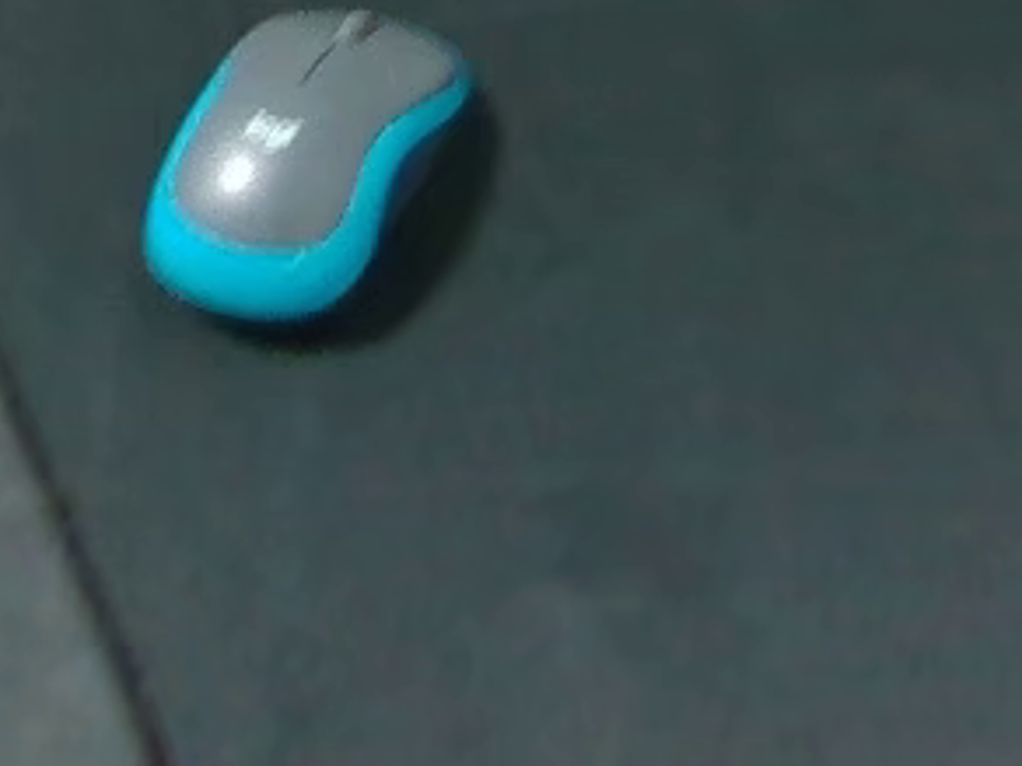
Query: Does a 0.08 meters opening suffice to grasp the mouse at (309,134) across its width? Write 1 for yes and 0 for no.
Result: 1
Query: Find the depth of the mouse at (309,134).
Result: 0.491 meters.
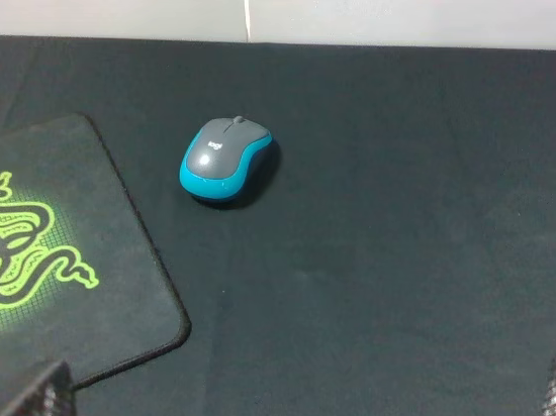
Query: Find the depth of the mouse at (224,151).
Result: 0.487 meters.
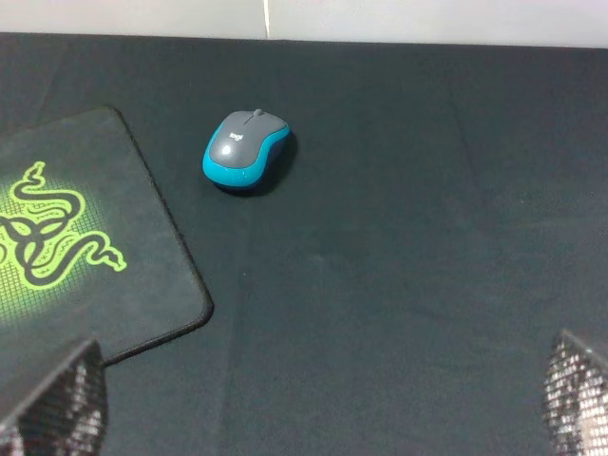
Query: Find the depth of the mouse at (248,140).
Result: 0.489 meters.
